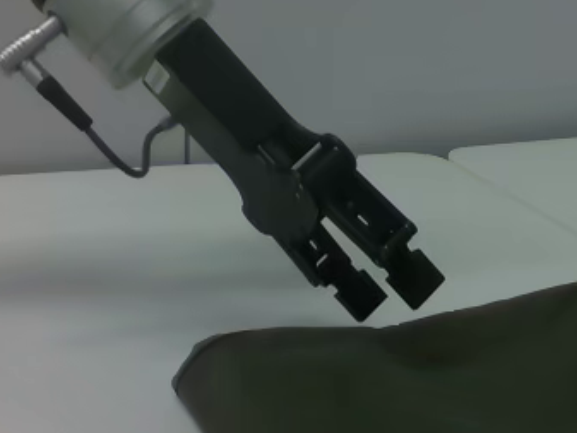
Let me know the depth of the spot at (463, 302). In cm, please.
57.1 centimeters
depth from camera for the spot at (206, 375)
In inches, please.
18.4 inches
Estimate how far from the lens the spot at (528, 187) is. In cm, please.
77.8 centimeters
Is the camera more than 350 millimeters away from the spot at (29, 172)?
yes
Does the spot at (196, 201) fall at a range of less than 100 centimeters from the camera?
yes
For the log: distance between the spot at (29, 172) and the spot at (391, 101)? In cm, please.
29.1 centimeters
